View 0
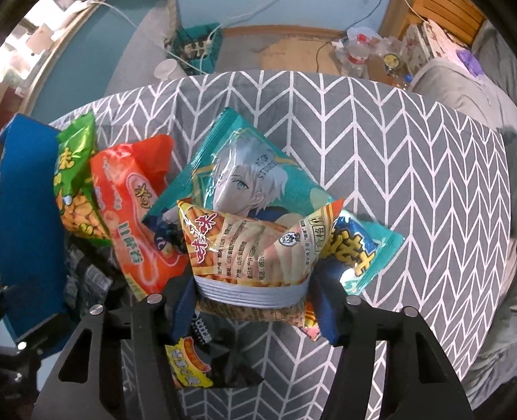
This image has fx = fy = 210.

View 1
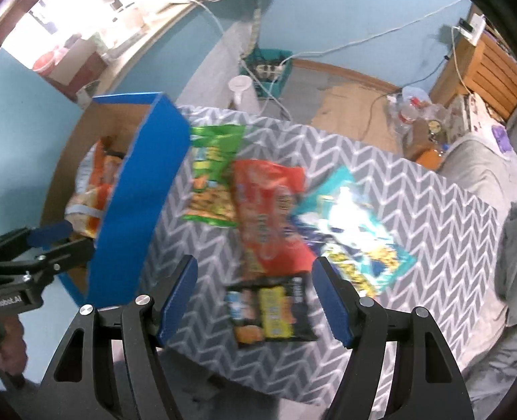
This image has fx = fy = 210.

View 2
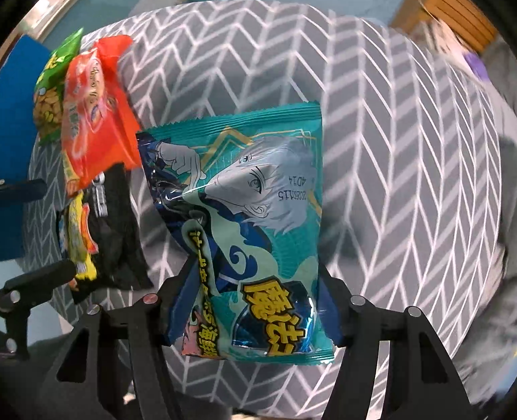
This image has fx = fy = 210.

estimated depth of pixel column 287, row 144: 3.1 inches
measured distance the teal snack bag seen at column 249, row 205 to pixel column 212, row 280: 1.5 inches
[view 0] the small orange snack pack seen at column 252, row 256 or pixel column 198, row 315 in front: the small orange snack pack seen at column 252, row 256
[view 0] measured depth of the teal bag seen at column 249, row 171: 4.7 inches
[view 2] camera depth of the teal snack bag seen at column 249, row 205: 3.3 inches
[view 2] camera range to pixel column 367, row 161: 4.2 inches
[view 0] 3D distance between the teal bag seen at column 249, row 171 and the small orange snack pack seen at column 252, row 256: 2.2 inches
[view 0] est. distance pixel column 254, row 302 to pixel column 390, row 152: 6.0 inches
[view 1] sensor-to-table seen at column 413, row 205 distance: 9.0 inches
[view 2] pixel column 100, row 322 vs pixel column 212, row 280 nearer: pixel column 100, row 322
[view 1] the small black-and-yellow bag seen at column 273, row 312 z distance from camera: 8.2 inches
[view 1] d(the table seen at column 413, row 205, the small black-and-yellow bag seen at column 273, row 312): 9.1 inches
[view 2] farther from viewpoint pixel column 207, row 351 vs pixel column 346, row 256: pixel column 346, row 256
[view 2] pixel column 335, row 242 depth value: 4.3 inches
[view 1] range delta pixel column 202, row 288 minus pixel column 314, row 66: -31.9 inches
